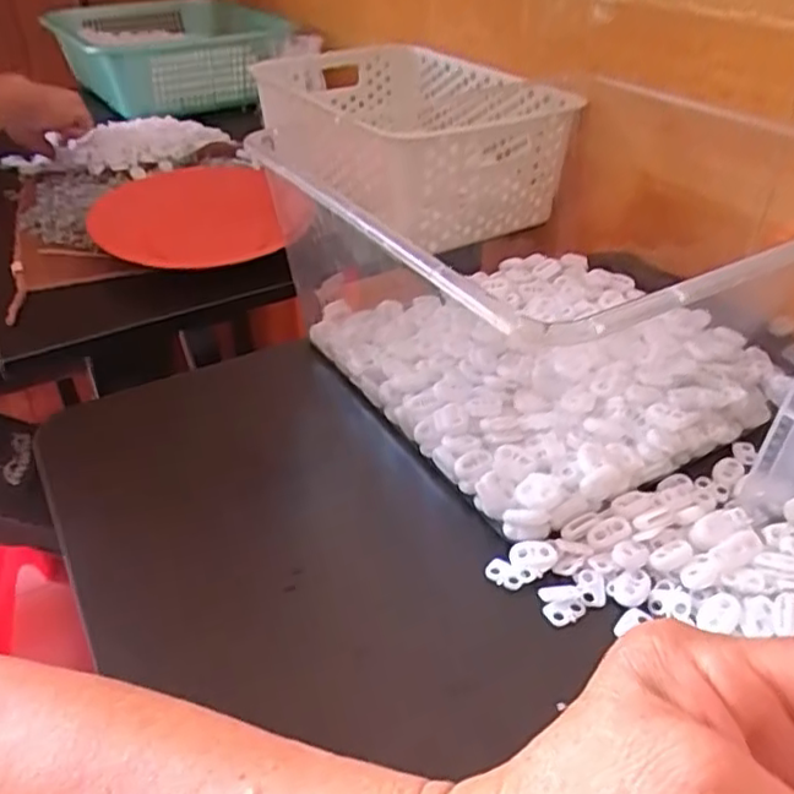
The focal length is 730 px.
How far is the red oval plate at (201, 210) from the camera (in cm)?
79.8
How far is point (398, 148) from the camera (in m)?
0.700
